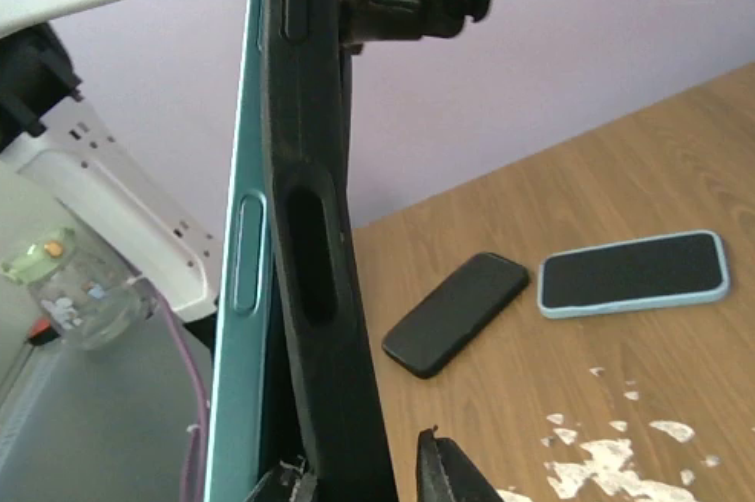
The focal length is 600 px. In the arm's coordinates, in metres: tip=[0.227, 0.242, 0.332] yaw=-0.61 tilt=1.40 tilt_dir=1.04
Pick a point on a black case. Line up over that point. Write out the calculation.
Black case: pixel (323, 357)
Where the gripper would land: (374, 472)
Error right in the image: about 0.004 m
Error up in the image: about 0.001 m
Image right, in the arm's axes = (cos(yaw), sin(yaw)) = (cos(-0.61), sin(-0.61)) = (0.820, -0.573)
Image up, in the arm's axes = (-sin(yaw), cos(yaw)) = (0.573, 0.820)
Move = error right * image right + error up * image up = 0.004 * (0.820, -0.573) + 0.001 * (0.573, 0.820) = (0.004, -0.001) m
New position = tip + move = (0.227, 0.242) + (0.004, -0.001) = (0.231, 0.241) m
Length of the move = sqrt(0.004^2 + (-0.001)^2) = 0.004 m
Lined up before the move (within 0.02 m)? 0.004 < 0.02, so yes
